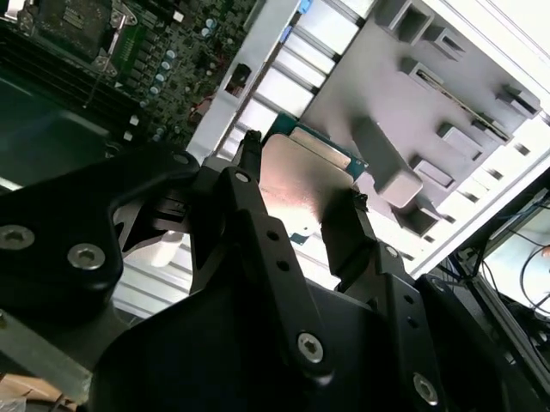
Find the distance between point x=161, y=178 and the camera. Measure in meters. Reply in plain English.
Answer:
0.094 m.
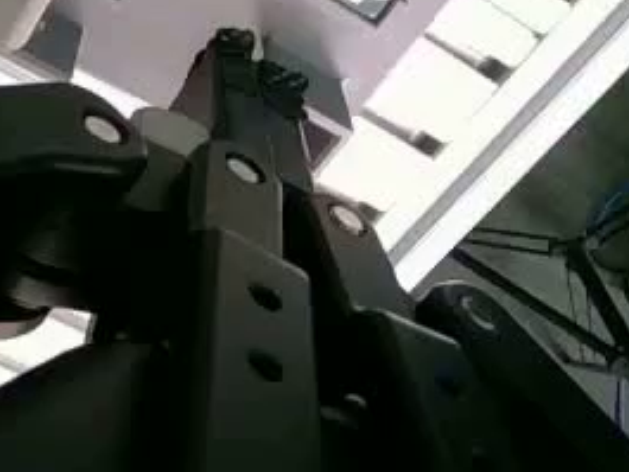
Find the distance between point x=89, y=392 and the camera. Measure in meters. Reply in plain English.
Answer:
0.080 m.
